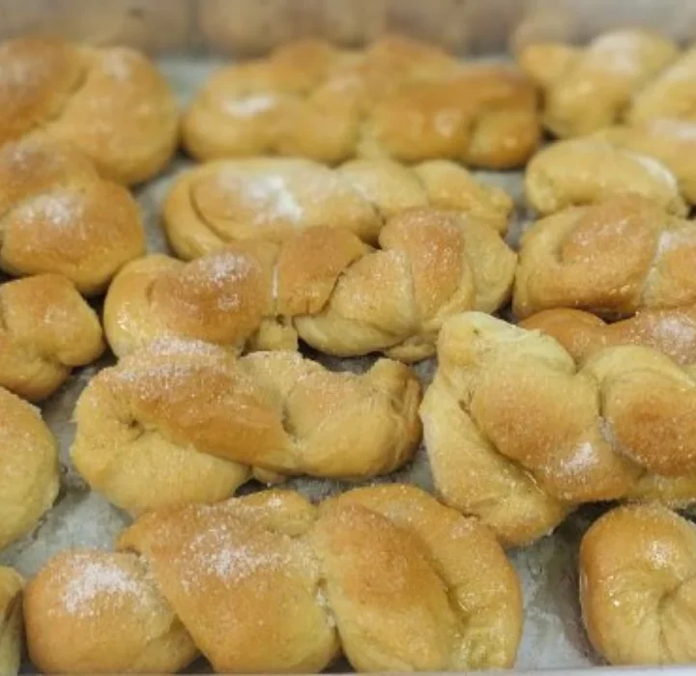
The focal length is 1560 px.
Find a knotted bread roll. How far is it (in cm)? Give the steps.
Position in the image: (284, 589)
Edges: (25, 605), (516, 577)
Size in pixels = √((516 − 25)² + (605 − 577)²) = 492 px
Real size ≈ 13.5 cm
Distance = focal length × real size / size in pixels = 1560 × 13.5 / 492 = 42.8 cm
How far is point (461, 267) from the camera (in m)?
0.50
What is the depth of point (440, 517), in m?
0.45
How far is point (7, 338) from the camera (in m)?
0.48
